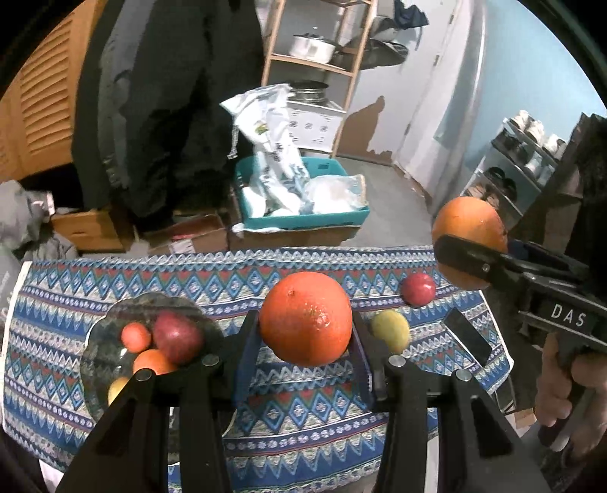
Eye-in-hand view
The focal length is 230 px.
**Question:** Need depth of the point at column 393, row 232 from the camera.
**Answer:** Estimated at 1.222 metres.

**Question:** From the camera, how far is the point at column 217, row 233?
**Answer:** The depth is 0.718 metres.

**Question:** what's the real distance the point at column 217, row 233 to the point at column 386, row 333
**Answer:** ~0.589 metres

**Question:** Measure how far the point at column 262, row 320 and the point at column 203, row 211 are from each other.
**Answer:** Around 0.795 metres, point to point.

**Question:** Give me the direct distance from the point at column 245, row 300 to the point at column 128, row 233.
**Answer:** approx 0.709 metres

